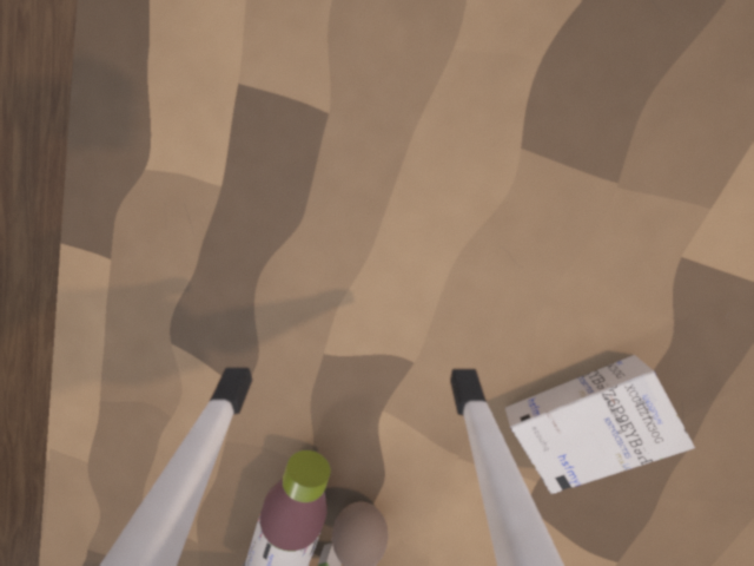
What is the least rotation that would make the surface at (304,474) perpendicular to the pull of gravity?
90°
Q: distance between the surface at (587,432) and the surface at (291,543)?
19.7cm
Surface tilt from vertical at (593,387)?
1°
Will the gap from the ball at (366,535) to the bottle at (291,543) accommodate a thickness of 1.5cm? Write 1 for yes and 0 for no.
0
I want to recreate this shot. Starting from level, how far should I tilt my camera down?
72°
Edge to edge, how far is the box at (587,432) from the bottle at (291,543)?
12.4cm
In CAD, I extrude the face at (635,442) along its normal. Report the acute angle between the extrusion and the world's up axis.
0°
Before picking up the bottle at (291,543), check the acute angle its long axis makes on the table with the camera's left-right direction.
72°
